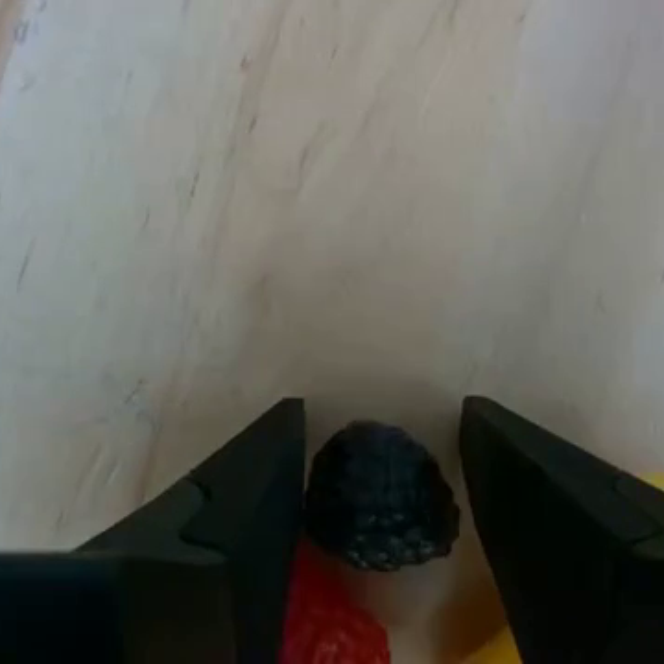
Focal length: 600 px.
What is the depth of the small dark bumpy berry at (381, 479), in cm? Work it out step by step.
Actual span: about 2.3 cm
Edge pixels: (381, 425), (381, 570)
Span in the image = 570 - 425 = 145 px
Distance from the camera = focal length * actual span / span in the image = 600 * 2.3 / 145 = 9.5 cm
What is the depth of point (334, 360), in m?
0.109
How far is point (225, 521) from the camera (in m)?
0.063
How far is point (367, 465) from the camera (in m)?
0.097
